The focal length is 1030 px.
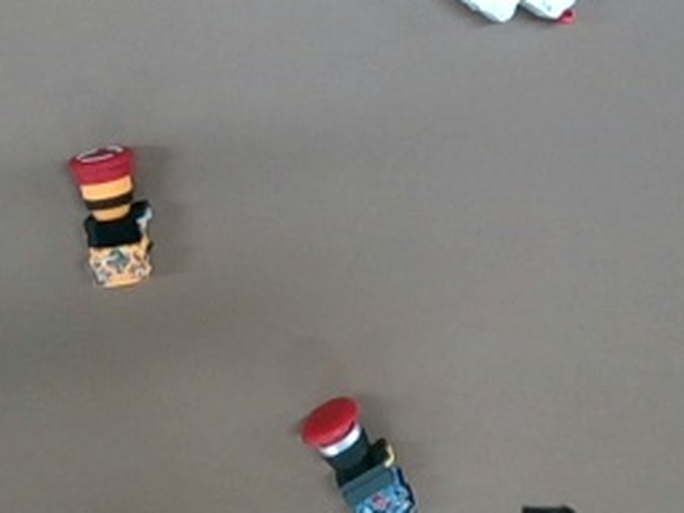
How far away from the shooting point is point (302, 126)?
0.602 m

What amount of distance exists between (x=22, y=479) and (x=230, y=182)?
23.2cm

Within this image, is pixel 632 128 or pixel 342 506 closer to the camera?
pixel 632 128

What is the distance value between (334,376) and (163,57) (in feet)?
0.718

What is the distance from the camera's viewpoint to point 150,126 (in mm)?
600

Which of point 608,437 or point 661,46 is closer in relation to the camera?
point 661,46

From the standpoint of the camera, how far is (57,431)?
25.35 inches

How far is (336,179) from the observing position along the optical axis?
0.610m

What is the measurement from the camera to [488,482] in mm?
660

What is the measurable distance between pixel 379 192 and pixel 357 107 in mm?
52

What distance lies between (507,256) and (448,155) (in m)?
0.071

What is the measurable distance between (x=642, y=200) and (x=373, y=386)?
0.196 m

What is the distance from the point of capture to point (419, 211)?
616mm

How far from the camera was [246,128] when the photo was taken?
23.69 inches

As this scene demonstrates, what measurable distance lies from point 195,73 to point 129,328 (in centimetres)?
16.1

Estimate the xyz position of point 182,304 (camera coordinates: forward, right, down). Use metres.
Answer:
(0.626, -0.097, 0.028)

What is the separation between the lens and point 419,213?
2.024ft

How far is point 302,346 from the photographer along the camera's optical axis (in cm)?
63.5

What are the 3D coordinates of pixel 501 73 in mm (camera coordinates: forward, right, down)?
(598, 92, -107)

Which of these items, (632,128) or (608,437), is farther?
(608,437)

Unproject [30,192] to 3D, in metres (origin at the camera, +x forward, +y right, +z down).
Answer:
(0.607, -0.187, -0.038)
